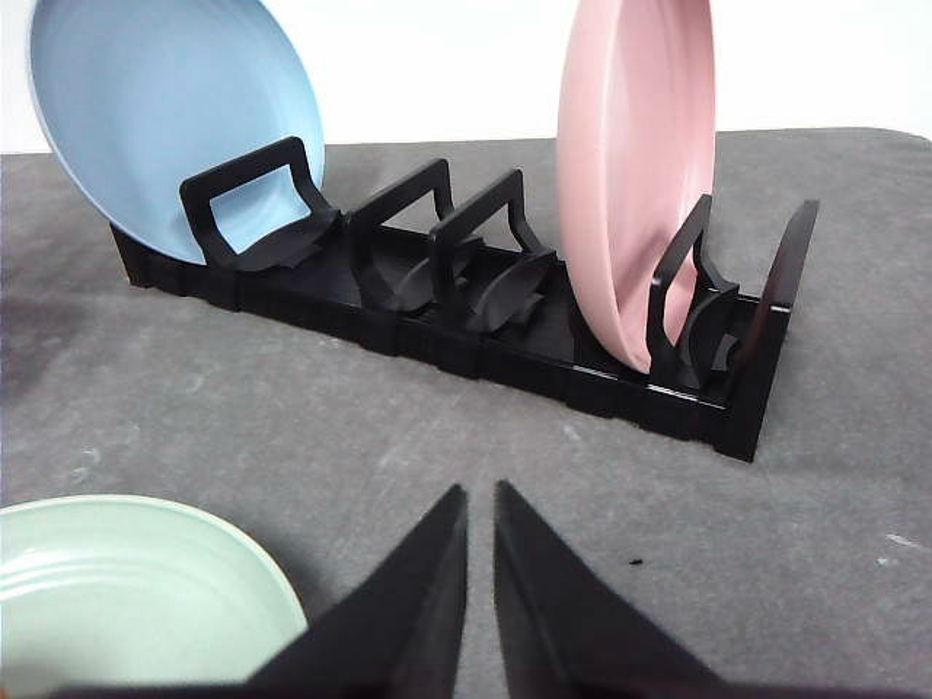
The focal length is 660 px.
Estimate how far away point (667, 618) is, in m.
0.232
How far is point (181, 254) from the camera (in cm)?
40.2
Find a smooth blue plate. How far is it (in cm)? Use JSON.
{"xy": [168, 118], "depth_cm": 42.2}
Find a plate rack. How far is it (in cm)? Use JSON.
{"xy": [481, 313], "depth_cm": 35.2}
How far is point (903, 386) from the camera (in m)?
0.335
